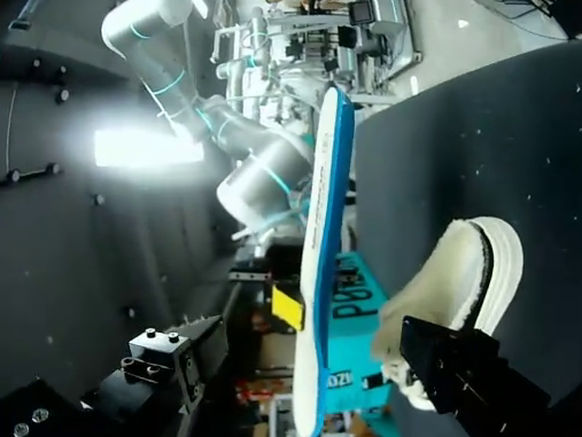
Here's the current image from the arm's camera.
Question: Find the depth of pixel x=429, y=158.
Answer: Depth: 29 cm.

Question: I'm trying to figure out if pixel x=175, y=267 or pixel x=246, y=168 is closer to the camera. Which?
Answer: Closer: pixel x=246, y=168

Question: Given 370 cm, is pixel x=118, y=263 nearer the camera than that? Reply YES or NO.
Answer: YES

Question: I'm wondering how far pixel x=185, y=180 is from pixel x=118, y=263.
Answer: 221 cm or so.

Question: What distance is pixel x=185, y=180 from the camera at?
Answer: Approximately 422 cm.

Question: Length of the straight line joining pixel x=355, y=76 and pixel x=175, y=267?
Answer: Best guess: 395 cm.

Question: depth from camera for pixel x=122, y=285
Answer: It's 240 cm away.

